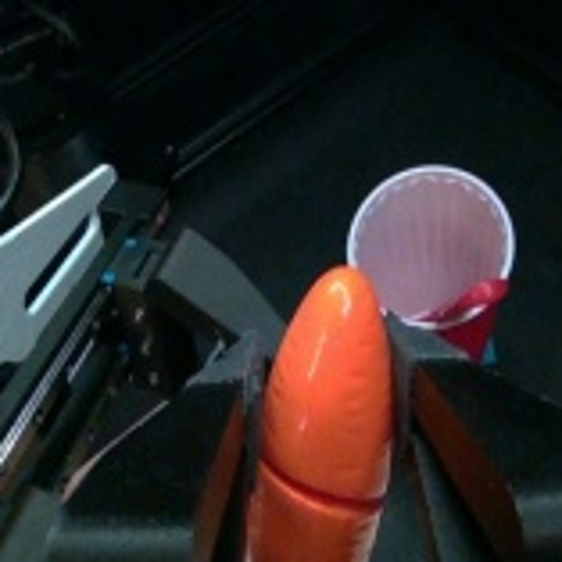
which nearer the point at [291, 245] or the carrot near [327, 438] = carrot near [327, 438]
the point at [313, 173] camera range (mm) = 570
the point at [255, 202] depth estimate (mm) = 567
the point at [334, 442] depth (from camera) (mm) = 120
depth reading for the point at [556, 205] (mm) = 473
